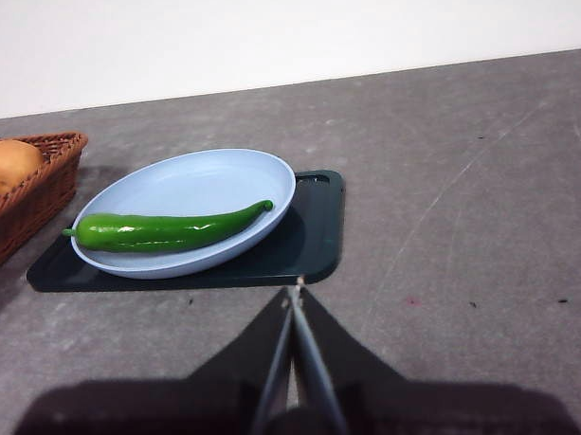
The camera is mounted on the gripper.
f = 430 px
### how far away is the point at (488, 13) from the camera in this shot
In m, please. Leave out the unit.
0.628

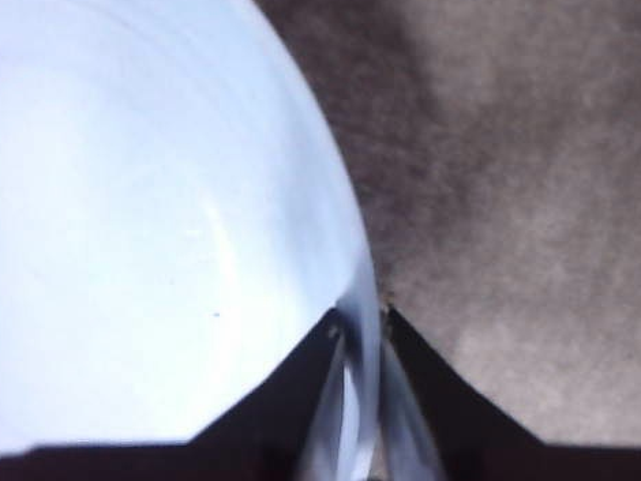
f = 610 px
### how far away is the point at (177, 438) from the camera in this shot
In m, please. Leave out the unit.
0.168

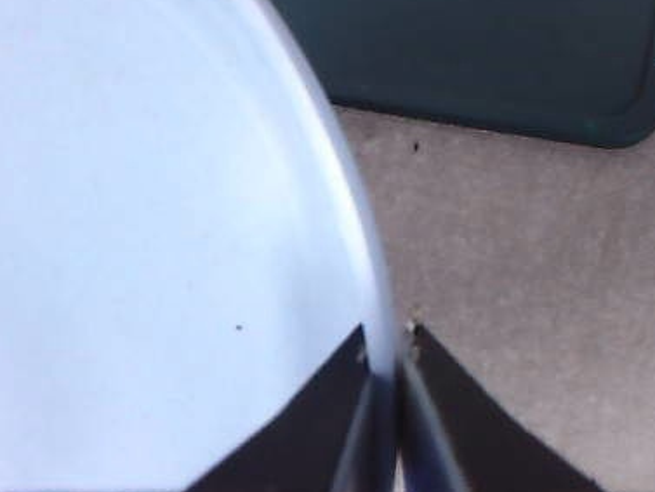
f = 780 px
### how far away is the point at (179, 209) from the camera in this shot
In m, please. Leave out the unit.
0.170

